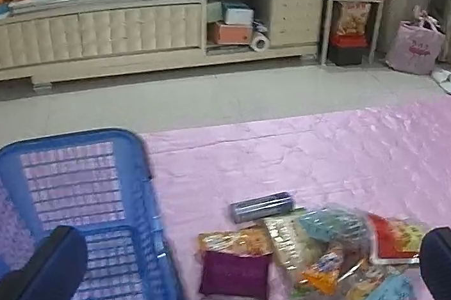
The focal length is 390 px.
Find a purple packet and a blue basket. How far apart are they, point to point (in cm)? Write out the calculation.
Purple packet: at (229, 274), depth ≈ 38.9 cm
Blue basket: at (90, 181), depth ≈ 41.3 cm
Gap in the image plane ≈ 18.3 cm
Depth gap = 41.3 − 38.9 = 2.4 cm
Straight-line distance = √(gap in the image plane² + depth gap²) = √(18.3² + 2.4²) = 18.5 cm
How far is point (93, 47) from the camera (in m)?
1.572
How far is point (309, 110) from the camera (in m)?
1.567
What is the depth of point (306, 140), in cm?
63.2
